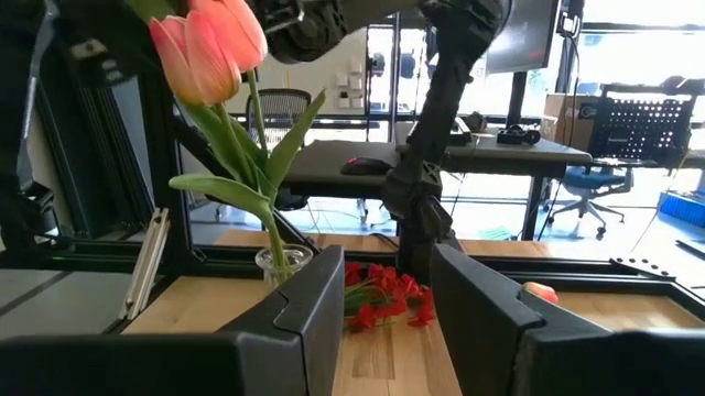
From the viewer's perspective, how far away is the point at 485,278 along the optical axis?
0.260 ft

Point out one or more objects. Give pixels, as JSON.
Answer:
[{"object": "clear glass vase", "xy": [277, 264]}, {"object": "pink tulip", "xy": [210, 45]}]

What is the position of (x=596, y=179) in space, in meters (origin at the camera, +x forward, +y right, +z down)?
(3.121, 2.085, -0.153)

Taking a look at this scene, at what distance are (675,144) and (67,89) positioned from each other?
3.816 m

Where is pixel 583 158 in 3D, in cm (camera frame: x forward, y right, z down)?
(83.7, 52.8, -9.0)

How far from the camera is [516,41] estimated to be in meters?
0.952

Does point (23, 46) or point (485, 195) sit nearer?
point (23, 46)

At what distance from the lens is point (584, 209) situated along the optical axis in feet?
10.705

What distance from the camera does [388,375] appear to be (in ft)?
1.175

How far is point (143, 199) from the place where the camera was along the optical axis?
2753mm

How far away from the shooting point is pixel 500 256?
0.585 m

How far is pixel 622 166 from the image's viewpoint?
1976mm

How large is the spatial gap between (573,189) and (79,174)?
158.48 inches

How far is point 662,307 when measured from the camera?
0.488 metres

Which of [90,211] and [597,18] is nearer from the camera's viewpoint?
[90,211]

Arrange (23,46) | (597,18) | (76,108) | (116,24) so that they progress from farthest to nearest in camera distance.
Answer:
(597,18)
(76,108)
(23,46)
(116,24)

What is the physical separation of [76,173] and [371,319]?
2.972 m

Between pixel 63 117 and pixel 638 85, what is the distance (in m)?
3.535
